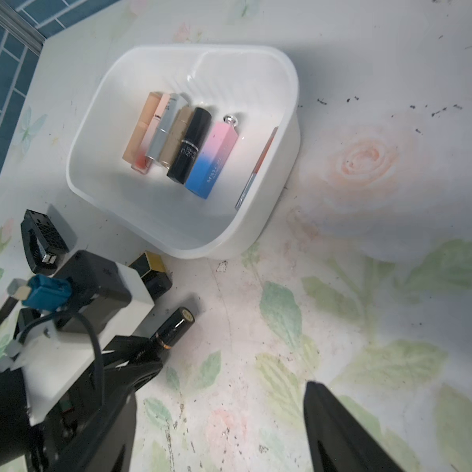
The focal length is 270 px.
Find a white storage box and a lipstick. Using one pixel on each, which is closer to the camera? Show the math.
White storage box: pixel (242, 81), depth: about 24.5 cm
Lipstick: pixel (200, 123), depth: about 28.0 cm
Depths: 24.5 < 28.0
Closer to the camera: white storage box
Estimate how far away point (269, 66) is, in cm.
21.2
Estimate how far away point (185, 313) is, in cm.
24.7
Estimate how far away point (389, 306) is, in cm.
18.2
